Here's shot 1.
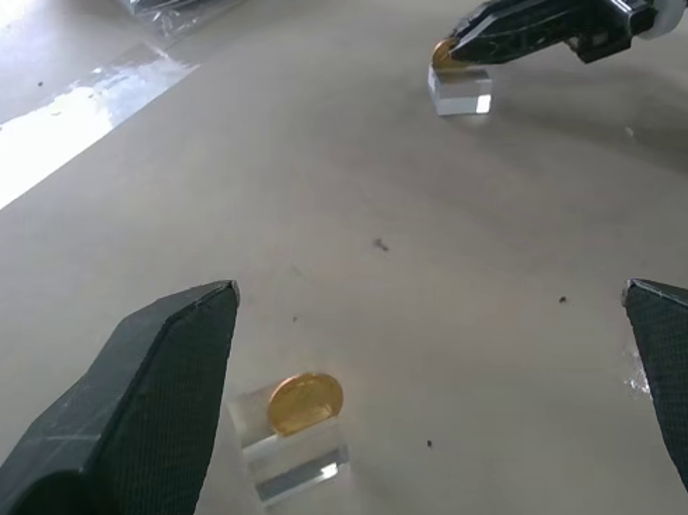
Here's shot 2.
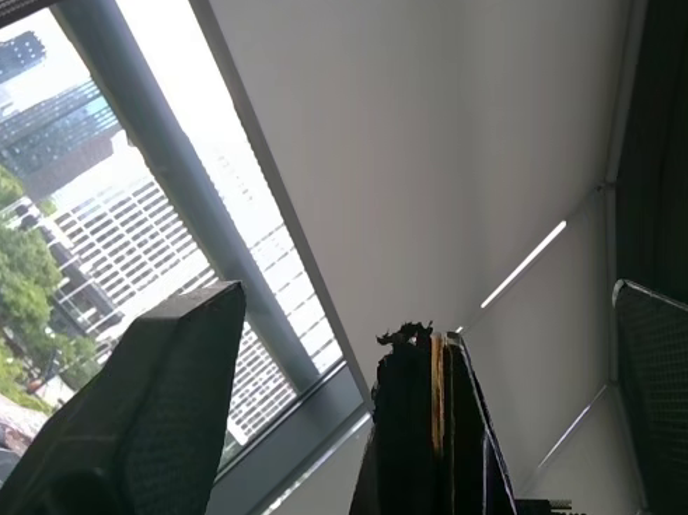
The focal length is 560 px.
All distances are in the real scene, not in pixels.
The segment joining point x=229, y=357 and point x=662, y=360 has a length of 6.9 cm.
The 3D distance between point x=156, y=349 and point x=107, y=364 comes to 0.9 cm.
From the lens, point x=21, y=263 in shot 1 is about 24.5 cm away.
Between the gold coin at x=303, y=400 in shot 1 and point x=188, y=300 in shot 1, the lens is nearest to point x=188, y=300 in shot 1.
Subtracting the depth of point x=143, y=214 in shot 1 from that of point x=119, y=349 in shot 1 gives -19.3 cm.
